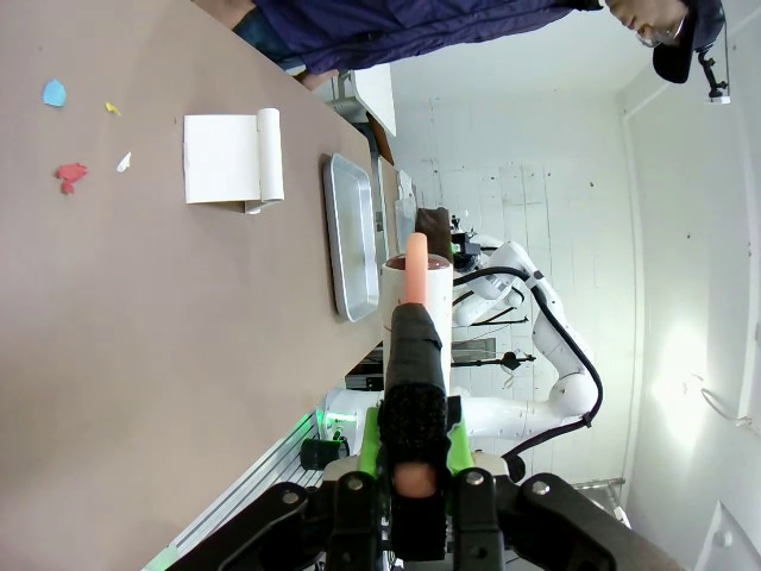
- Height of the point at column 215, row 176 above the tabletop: 0.03 meters
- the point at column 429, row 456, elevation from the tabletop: 0.29 meters
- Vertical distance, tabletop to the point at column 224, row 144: 0.04 meters
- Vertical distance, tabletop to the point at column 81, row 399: 0.00 meters
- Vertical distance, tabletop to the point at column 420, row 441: 0.28 meters
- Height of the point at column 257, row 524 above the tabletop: 0.25 meters
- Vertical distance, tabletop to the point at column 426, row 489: 0.28 meters
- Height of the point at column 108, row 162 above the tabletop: 0.00 meters
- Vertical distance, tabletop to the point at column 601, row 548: 0.33 meters
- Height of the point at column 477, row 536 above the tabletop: 0.30 meters
